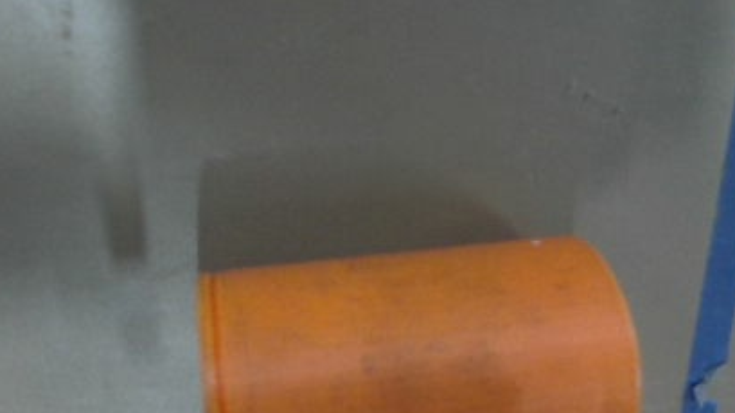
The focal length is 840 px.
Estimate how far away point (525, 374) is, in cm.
16.6
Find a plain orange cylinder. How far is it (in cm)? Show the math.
Location: (482, 360)
Opposite edges: (205, 392), (637, 347)
Size in pixels = sqrt((637 - 205)^2 + (392 - 347)^2) = 434 px
True size ≈ 8.7 cm
Depth = focal length * true size / size in pixels = 840 * 8.7 / 434 = 16.8 cm
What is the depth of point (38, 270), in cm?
18.2
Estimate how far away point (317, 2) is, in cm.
16.7
